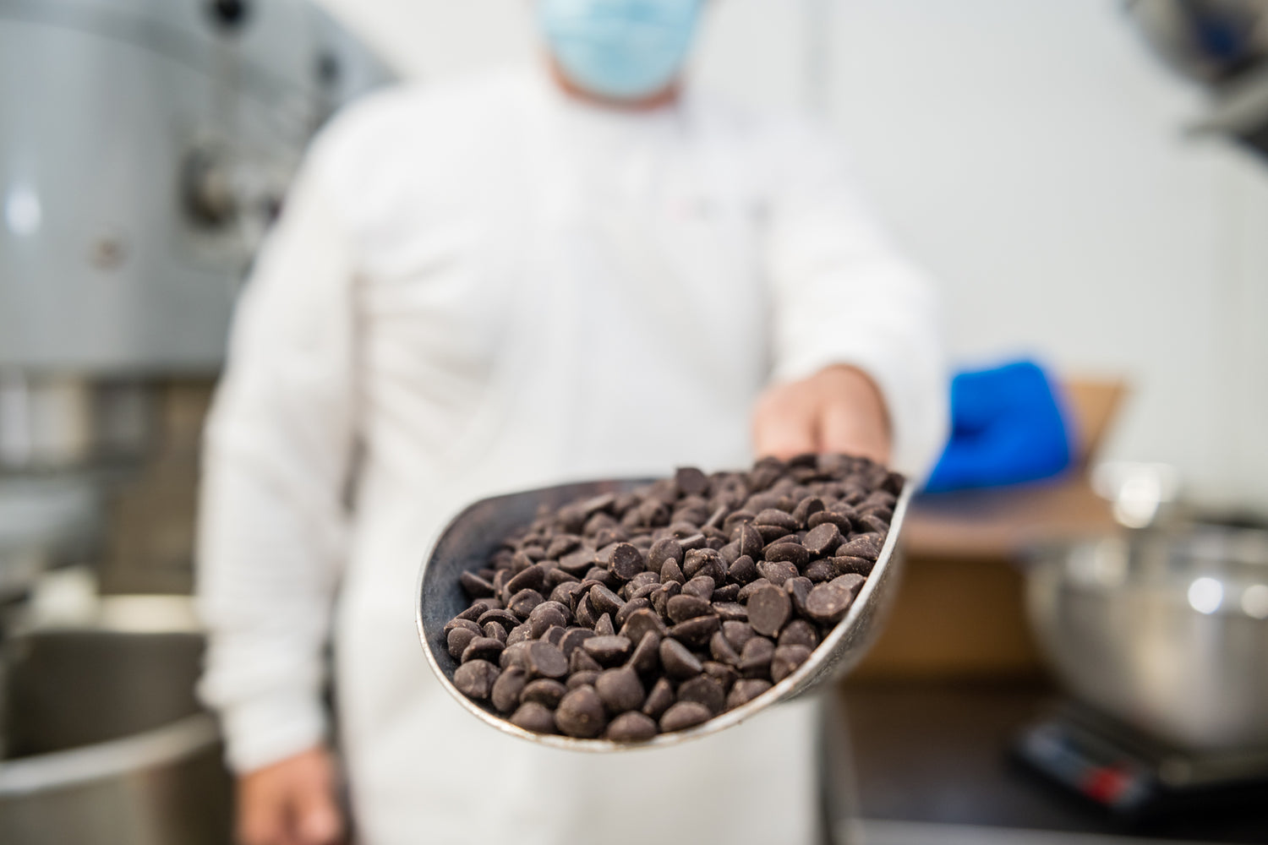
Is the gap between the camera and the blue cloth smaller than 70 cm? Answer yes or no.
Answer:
No
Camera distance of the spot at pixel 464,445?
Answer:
82.5 cm
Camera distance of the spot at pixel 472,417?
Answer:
83.3 cm
